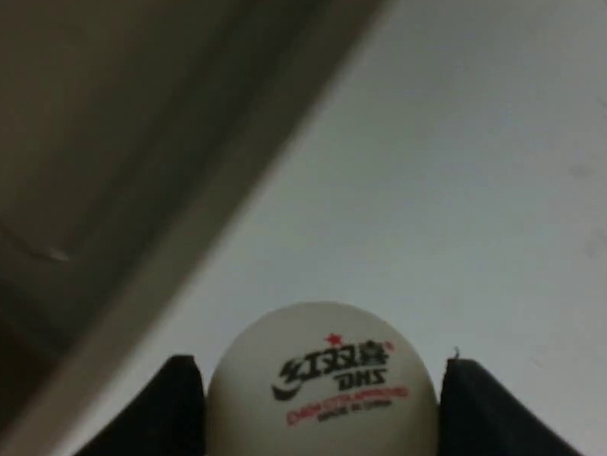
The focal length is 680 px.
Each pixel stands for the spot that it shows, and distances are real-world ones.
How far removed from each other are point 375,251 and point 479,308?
48 mm

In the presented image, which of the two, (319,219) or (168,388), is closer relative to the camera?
(168,388)

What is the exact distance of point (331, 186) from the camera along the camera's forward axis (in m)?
0.282

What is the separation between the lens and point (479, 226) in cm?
27.8

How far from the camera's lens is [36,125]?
0.947 ft

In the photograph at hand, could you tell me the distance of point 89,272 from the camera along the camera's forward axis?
285 millimetres

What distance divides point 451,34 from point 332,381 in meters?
0.218

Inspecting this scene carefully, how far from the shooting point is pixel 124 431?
88 mm

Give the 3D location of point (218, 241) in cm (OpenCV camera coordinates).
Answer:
(-2.4, 0.4, 19.4)

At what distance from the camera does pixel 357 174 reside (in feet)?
0.924

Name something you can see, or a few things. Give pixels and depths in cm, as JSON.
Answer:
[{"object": "white table tennis ball", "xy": [321, 426], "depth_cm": 9.4}]

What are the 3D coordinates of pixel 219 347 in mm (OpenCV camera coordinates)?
(-35, 50, 283)

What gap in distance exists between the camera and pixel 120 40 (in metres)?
0.288

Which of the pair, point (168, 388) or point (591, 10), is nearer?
point (168, 388)

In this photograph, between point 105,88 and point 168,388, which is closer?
point 168,388

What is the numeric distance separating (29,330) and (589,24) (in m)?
0.261

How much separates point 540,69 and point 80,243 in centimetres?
20.2

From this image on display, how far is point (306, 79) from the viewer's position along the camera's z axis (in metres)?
0.191
